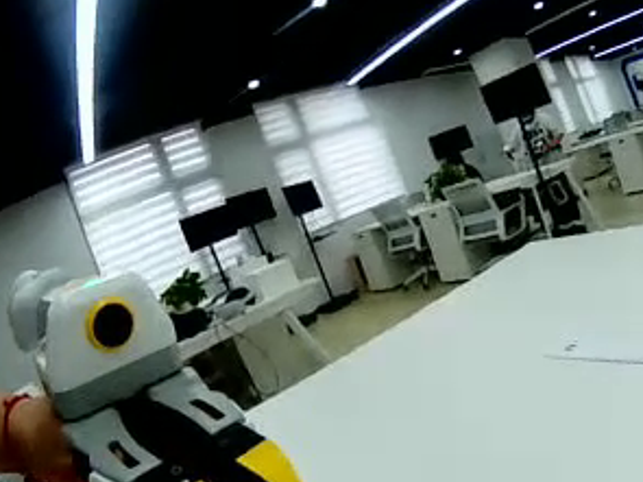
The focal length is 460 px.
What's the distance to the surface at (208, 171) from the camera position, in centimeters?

501.4cm.

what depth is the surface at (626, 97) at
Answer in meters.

5.762m.

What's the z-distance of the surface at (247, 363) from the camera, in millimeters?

3008mm.

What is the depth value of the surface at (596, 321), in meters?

0.584m.

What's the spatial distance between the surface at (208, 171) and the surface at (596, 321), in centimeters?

482.0cm.

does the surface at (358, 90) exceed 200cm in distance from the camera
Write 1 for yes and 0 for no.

1

